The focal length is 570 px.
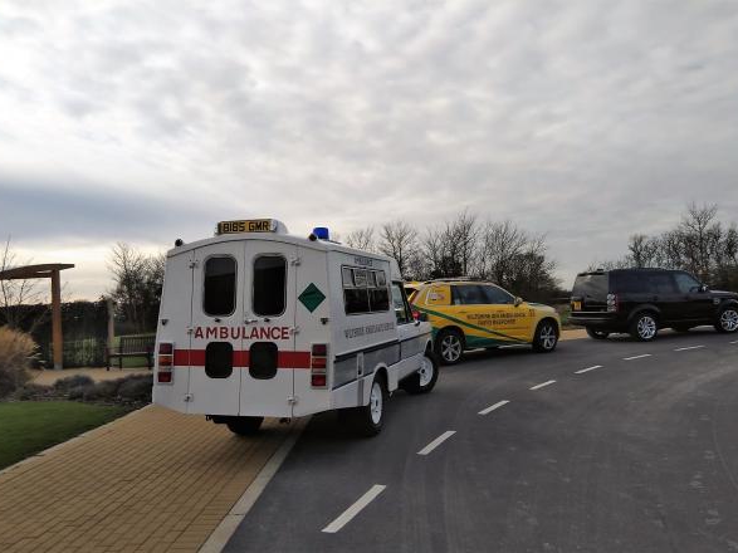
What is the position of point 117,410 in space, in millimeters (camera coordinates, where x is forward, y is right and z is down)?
(9391, -4161, 2216)

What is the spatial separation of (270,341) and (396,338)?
2648mm

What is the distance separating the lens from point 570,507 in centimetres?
467

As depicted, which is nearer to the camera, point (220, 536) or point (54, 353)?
point (220, 536)

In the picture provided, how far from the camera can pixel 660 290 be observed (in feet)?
55.0

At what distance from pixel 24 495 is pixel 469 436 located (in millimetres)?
4774

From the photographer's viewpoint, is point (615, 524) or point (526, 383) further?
point (526, 383)

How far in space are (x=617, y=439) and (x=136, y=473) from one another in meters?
5.42

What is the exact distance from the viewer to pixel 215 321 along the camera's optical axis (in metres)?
6.33

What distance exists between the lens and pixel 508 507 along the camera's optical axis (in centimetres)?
470

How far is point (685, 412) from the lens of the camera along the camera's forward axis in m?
8.01

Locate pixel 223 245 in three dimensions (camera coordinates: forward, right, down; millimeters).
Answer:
(6413, -1647, -347)

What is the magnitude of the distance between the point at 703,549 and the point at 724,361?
34.0 ft

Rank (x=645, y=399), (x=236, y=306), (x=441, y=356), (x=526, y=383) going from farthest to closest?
(x=441, y=356) > (x=526, y=383) > (x=645, y=399) > (x=236, y=306)

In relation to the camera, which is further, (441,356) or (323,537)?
(441,356)

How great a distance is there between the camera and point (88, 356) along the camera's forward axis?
21.2m

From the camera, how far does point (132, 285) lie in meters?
42.5

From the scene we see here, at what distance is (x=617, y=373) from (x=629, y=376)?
0.34m

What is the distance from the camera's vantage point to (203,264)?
6.44m

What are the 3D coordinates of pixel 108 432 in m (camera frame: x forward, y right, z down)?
(7.76, -3.56, 2.14)

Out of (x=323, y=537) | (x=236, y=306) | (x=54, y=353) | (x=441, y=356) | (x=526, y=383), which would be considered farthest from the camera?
(x=54, y=353)

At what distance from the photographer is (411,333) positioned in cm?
915

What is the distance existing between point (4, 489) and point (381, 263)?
16.7ft
